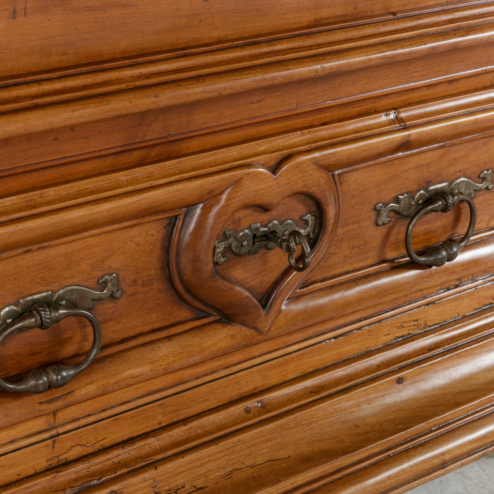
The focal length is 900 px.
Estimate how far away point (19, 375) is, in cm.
83.1
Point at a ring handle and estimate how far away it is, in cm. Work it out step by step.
Position in the image: (447, 245)
Endpoints: (425, 264), (459, 194)
Span in the image = √((459 − 425)² + (264 − 194)²) = 78 px
Real span ≈ 8.5 cm
Depth = focal length × real span ÷ span in the image = 900 × 8.5 ÷ 78 = 98.1 cm
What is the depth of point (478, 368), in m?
1.047
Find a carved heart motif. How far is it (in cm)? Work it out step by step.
Position in the image: (213, 227)
Endpoints: (192, 303), (317, 166)
Span in the image = √((317 − 192)² + (303 − 166)²) = 185 px
Real span ≈ 17.7 cm
Depth = focal length × real span ÷ span in the image = 900 × 17.7 ÷ 185 = 86.1 cm
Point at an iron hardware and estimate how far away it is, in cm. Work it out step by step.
Position in the image: (270, 240)
Endpoints: (215, 245), (316, 234)
Span in the image = √((316 − 215)² + (245 − 234)²) = 102 px
Real span ≈ 10.0 cm
Depth = focal length × real span ÷ span in the image = 900 × 10.0 ÷ 102 = 88.2 cm
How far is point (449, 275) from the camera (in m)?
1.044
